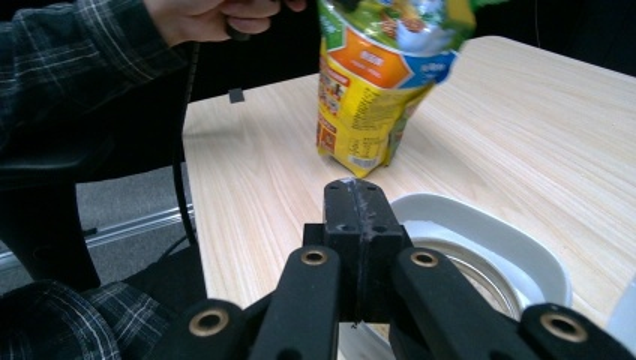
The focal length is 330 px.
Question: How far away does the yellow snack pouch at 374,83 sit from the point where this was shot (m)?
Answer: 0.236 m

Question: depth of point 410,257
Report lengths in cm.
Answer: 7.2 cm

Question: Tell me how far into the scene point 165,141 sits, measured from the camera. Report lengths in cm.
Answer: 115.2 cm

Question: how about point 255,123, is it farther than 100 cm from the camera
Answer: no

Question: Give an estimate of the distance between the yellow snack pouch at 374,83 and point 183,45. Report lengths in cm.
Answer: 21.6 cm

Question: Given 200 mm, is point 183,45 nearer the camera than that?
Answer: no

